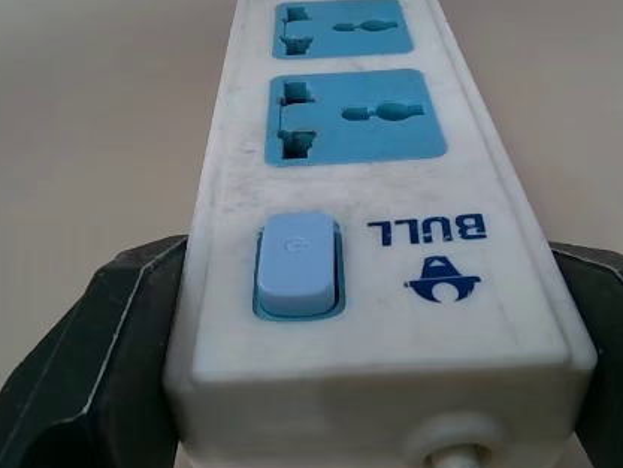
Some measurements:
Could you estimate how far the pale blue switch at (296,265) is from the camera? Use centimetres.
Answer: Approximately 7.9 centimetres.
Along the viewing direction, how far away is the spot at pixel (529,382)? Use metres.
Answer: Approximately 0.072 metres.
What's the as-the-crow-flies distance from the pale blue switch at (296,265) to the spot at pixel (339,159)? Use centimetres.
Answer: Approximately 2.8 centimetres.
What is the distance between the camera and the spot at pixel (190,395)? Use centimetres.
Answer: Approximately 7.2 centimetres.
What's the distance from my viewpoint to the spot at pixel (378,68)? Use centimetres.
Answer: Approximately 12.4 centimetres.
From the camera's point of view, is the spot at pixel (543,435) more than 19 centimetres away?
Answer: Nope.
